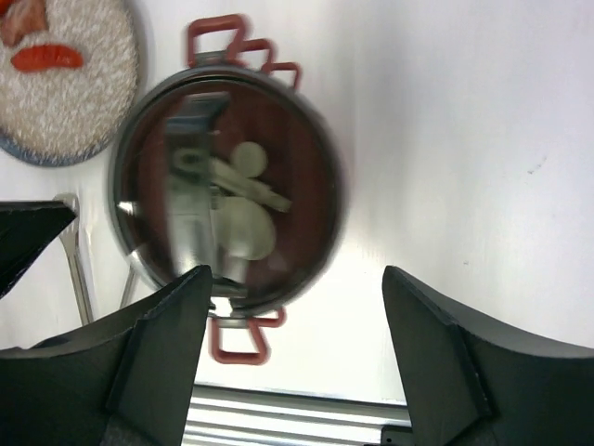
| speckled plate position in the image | 83,111 |
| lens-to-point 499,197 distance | 407 mm |
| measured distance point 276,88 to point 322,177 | 53 mm |
